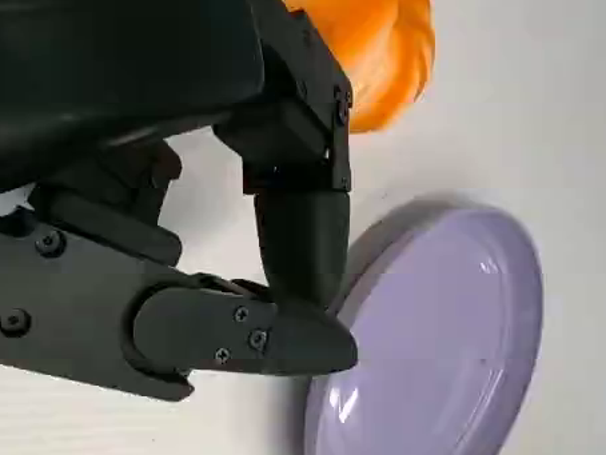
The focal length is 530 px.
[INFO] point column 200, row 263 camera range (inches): 8.1
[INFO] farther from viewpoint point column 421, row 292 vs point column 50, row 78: point column 421, row 292
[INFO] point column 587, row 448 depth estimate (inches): 21.1
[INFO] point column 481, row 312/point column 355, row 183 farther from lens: point column 481, row 312
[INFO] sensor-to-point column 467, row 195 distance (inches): 12.2
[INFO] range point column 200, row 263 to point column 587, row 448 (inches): 20.0
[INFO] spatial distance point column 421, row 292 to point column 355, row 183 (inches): 3.3
